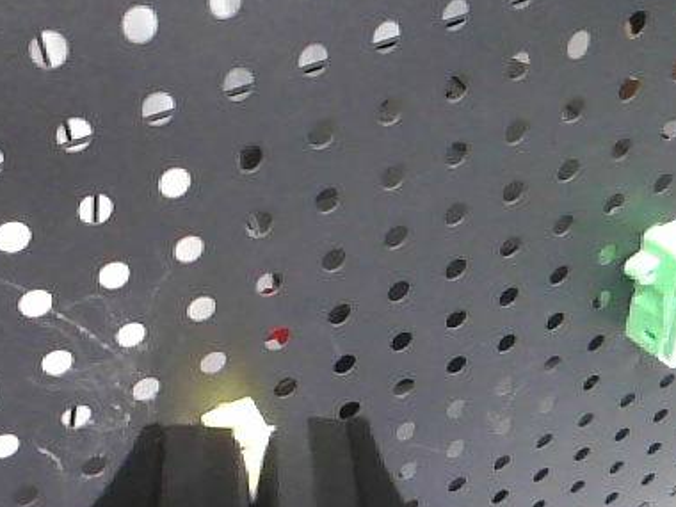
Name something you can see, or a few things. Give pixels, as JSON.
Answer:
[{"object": "yellow-lit lever", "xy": [241, 417]}]

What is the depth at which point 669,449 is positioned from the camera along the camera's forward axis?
31.4cm

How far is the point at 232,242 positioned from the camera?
0.183m

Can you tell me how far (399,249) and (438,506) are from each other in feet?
0.319

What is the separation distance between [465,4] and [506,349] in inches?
3.94

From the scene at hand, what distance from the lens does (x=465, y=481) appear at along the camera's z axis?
26.5 cm

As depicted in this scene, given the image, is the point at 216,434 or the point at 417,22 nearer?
the point at 216,434

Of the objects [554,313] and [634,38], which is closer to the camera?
[634,38]

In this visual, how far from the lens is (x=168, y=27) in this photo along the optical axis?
0.507 feet

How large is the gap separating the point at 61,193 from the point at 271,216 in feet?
0.146

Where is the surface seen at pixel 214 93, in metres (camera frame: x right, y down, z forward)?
(-0.023, -0.030, 0.164)

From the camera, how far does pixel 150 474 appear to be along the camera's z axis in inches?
3.83

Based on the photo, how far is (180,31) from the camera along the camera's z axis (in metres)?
0.156

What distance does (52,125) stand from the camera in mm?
153

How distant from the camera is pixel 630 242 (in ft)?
0.797

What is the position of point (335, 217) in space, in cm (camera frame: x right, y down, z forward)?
(-0.1, -0.8, 19.0)

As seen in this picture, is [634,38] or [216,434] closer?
[216,434]

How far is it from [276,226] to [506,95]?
2.32 inches
